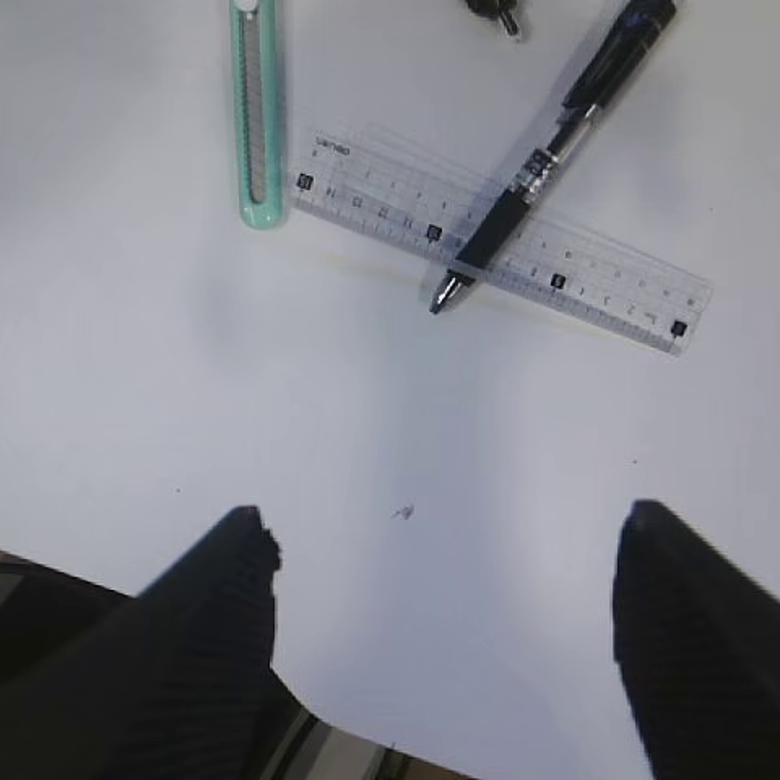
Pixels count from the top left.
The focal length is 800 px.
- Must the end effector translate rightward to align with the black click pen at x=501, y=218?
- Yep
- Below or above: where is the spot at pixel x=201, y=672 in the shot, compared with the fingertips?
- Below
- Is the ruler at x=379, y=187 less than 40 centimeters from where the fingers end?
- Yep
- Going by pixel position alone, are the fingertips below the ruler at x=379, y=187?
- Yep
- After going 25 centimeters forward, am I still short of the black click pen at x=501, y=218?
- Nope
